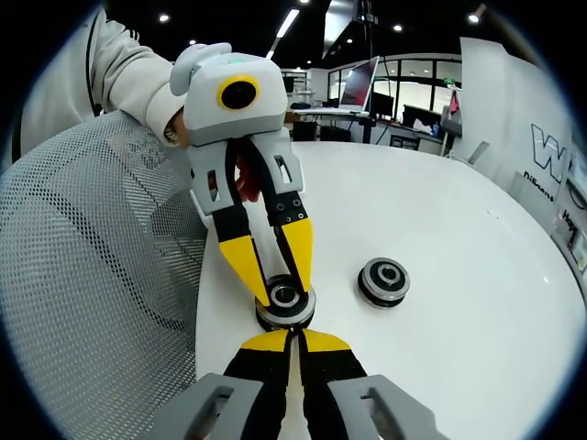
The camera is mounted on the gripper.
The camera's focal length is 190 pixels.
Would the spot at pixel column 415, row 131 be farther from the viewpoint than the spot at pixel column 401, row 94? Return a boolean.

false

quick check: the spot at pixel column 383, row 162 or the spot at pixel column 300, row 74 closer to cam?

the spot at pixel column 383, row 162

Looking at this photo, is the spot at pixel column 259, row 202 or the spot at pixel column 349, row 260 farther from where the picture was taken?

the spot at pixel column 259, row 202

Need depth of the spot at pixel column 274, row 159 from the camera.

approximately 5.3 in

